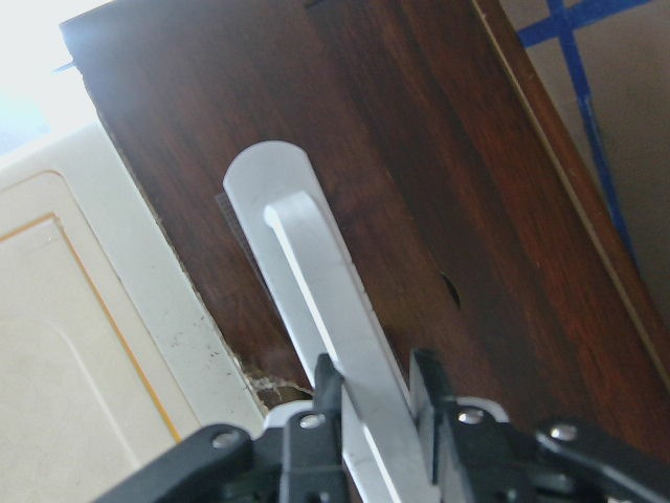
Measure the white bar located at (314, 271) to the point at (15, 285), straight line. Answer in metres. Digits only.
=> 0.166
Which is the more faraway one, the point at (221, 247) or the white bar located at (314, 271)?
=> point at (221, 247)
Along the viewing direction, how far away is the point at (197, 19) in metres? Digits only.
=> 0.157
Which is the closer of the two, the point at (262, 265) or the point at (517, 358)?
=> point at (262, 265)
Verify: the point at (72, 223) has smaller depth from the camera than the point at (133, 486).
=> Nope
